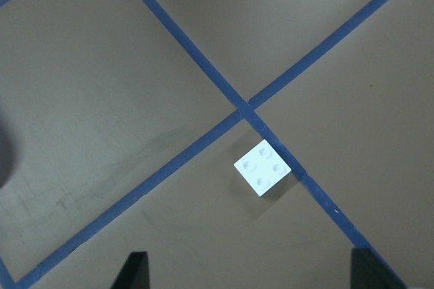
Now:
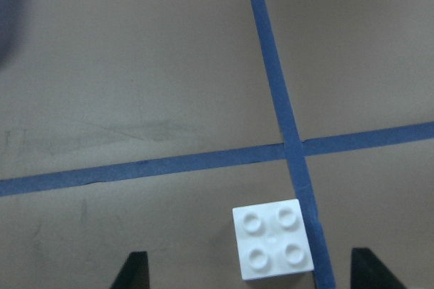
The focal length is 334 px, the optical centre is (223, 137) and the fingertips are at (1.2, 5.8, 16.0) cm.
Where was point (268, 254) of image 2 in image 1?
[265, 176]
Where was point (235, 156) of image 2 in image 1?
[214, 133]
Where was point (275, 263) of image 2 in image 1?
[271, 179]
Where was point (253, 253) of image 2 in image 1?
[258, 181]
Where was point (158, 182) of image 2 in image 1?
[179, 174]
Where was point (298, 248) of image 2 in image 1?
[278, 164]
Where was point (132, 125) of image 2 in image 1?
[139, 150]
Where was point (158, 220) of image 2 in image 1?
[194, 195]
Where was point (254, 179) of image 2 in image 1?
[233, 140]
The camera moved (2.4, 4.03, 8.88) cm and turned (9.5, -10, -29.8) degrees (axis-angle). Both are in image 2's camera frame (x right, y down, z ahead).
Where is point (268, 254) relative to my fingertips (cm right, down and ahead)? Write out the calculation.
Same point in image 1: (265, 176)
Lens distortion: small, but the point shifts too little to triangulate reliably
Depth by eye ~ 14.8 cm
Right of the camera = (x - centre x) * depth / focal length = (268 - 223) * 14.8 / 334 = 2.0 cm
Down from the camera = (y - centre y) * depth / focal length = (254 - 137) * 14.8 / 334 = 5.2 cm
From the fingertips = (right, down, depth) - fingertips = (2.0, 5.2, 14.8) - (1.2, 5.8, 16.0) = (0.8, -0.6, -1.2) cm
If I closed now, would that point be between the fingertips? yes
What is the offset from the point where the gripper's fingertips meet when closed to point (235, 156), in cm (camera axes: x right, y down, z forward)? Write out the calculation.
Same point in image 1: (214, 133)
Lens distortion: small
Corrected for the turn = (214, 133) rotated by (-9.5, 10, 29.8) degrees = (259, 198)
Parallax in y = 198 - 156 = 42 px
Pixels from centre = 198 - 137 = 61 px
Depth = (focal length * move down - pixels from centre * move ahead) / parallax = (334 * 4.03 - 61 * 8.88) / 42 = (1346.02 - 541.68) / 42 = 804.34 / 42 = 19.2 cm
Right of the camera = (x - centre x) * depth / focal length = (235 - 223) * 19.2 / 334 = 0.7 cm
Down from the camera = (y - centre y) * depth / focal length = (156 - 137) * 19.2 / 334 = 1.1 cm
From the fingertips = (right, down, depth) - fingertips = (0.7, 1.1, 19.2) - (1.2, 5.8, 16.0) = (-0.5, -4.7, 3.2) cm
If I closed now, would that point be between the fingertips? no
